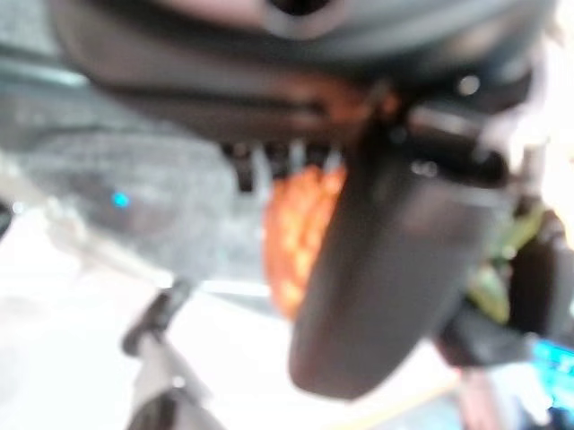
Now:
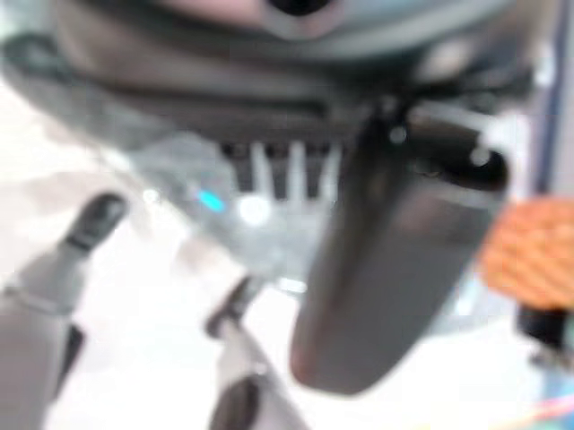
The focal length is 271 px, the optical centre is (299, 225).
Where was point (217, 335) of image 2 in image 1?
[135, 351]
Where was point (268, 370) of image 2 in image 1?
[188, 382]
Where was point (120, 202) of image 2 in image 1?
[7, 208]
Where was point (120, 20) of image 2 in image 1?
on the gripper
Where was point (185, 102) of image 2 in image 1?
on the gripper
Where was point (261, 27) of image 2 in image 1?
on the gripper
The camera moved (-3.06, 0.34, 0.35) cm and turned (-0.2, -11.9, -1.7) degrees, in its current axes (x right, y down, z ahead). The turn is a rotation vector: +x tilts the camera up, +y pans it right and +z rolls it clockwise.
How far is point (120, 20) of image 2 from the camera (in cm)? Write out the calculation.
In image 1: it moves with the camera, so can't triangulate
Estimated depth ~ 4.0 cm
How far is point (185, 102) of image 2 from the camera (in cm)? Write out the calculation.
In image 1: it moves with the camera, so can't triangulate
Estimated depth ~ 5.3 cm
